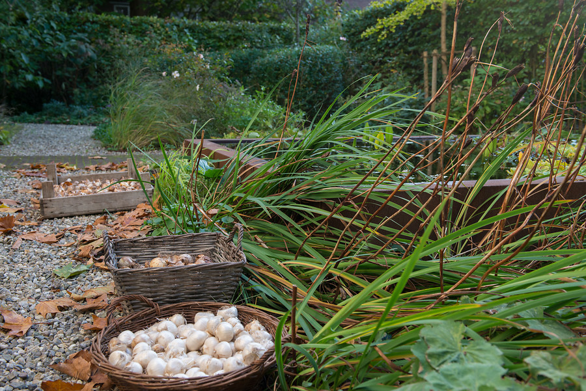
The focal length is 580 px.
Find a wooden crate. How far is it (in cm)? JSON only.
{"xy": [91, 200], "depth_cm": 262.9}
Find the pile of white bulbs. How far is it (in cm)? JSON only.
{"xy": [191, 345], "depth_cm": 130.8}
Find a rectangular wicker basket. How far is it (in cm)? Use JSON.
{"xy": [178, 276], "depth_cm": 146.0}
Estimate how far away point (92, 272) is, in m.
1.94
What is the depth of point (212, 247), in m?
1.69
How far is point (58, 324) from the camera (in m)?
1.59
